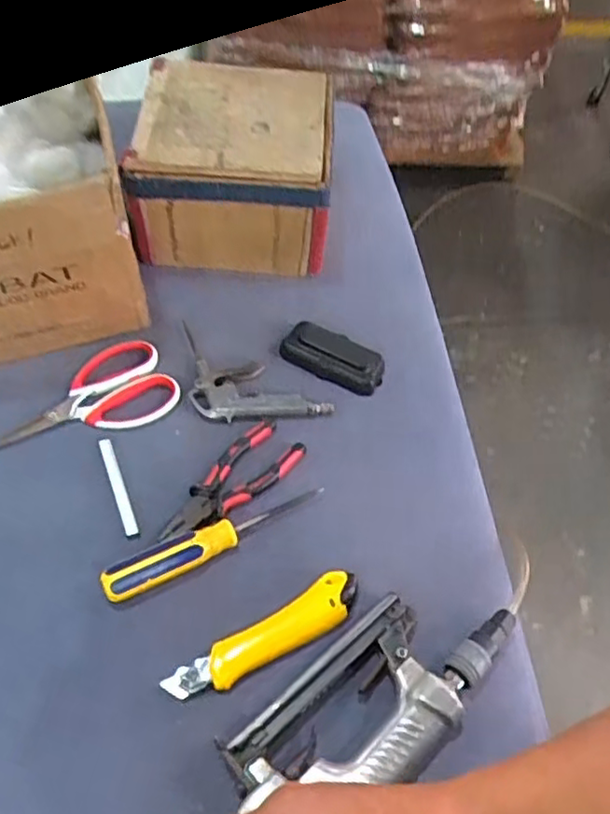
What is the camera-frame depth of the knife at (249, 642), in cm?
51.2
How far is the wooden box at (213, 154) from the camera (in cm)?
74.8
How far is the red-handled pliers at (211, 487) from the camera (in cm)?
58.5
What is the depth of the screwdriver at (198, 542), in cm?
54.3
